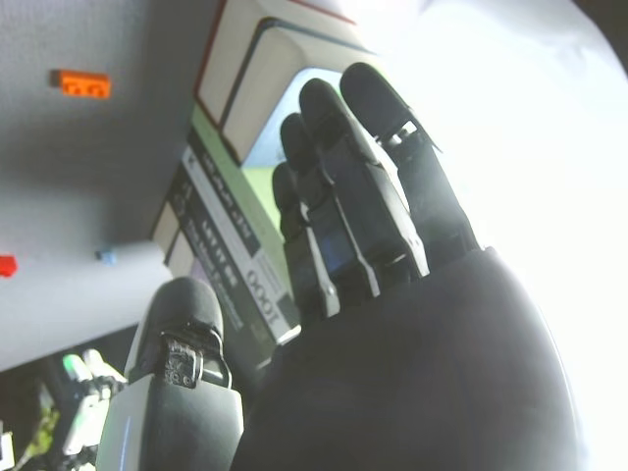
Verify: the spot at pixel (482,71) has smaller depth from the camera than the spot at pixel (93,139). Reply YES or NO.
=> NO
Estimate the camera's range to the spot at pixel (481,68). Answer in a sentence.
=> The spot at pixel (481,68) appears at a camera distance of 14.8 in.
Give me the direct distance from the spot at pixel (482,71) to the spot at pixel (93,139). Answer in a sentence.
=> The direct distance between the spot at pixel (482,71) and the spot at pixel (93,139) works out to 16.3 in.
